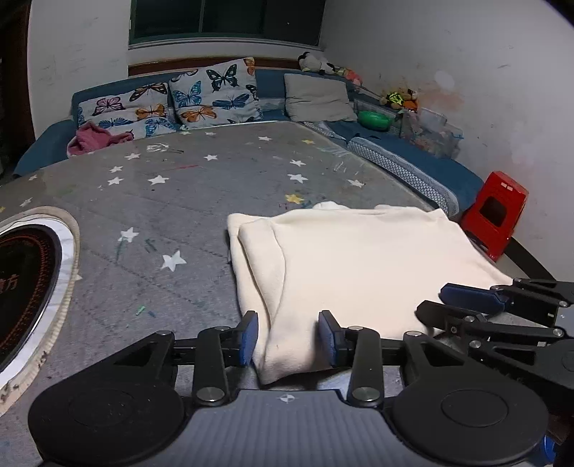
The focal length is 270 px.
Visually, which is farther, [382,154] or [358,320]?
[382,154]

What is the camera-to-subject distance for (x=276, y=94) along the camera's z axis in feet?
5.896

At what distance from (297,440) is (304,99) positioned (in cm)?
216.1

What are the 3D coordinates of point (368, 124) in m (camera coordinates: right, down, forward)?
(0.613, -0.980, 1.802)

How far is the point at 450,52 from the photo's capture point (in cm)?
131.0

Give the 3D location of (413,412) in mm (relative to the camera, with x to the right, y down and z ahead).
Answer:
(29, 37, 49)

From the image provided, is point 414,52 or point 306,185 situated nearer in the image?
point 306,185

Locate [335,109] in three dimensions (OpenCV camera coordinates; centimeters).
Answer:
(37.6, -114.6, 189.3)

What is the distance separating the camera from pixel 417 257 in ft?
0.755

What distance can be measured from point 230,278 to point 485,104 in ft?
6.860

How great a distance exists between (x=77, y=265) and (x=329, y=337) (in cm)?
24.3

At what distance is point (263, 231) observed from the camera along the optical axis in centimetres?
22.8

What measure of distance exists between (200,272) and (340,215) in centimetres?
14.7

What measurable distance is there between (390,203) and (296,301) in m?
0.240

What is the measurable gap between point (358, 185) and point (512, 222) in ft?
4.958

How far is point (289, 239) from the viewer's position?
0.745ft

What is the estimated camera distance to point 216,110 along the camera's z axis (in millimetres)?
1523

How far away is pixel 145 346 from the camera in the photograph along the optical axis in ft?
0.269

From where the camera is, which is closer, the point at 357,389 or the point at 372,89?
the point at 357,389

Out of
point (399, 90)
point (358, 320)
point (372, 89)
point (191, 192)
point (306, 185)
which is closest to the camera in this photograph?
point (358, 320)

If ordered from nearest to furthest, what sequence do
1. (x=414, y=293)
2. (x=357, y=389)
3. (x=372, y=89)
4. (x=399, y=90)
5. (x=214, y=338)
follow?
1. (x=357, y=389)
2. (x=214, y=338)
3. (x=414, y=293)
4. (x=399, y=90)
5. (x=372, y=89)

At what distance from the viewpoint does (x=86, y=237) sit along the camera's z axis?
0.228 m

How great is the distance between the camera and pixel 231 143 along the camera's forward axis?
44.7 cm
